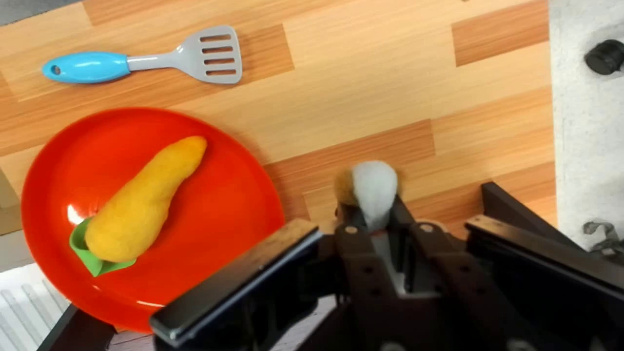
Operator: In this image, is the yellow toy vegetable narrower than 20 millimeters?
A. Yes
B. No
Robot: B.
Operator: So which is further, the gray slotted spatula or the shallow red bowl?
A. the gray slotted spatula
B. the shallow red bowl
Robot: B.
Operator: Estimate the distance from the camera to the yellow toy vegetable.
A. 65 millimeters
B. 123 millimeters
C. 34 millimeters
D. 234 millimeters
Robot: D.
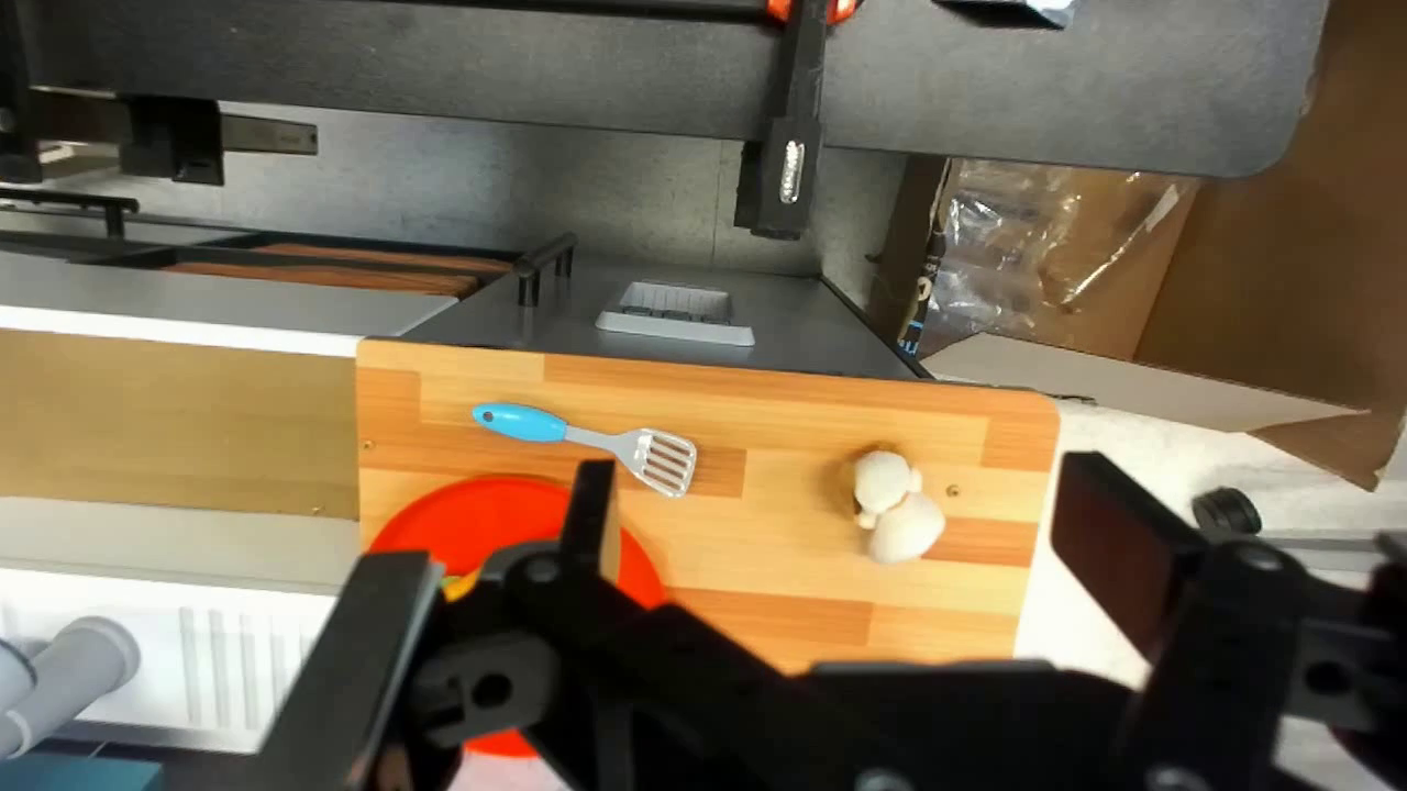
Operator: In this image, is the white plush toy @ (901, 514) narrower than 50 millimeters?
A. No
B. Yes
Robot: B.
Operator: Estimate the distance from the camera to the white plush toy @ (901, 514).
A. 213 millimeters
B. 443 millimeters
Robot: B.
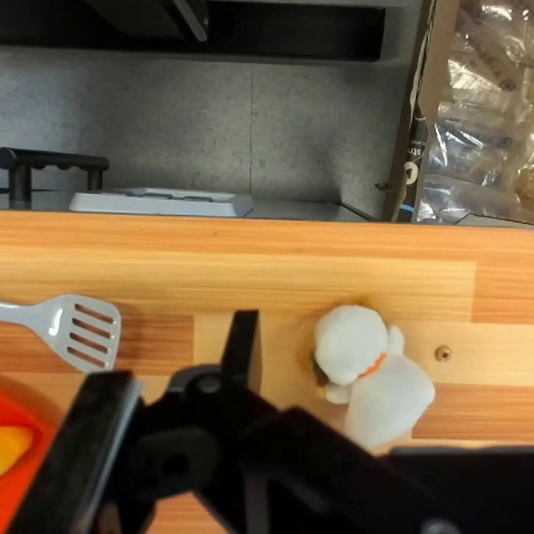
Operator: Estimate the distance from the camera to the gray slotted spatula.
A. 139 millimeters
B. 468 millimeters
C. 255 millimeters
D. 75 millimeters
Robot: C.
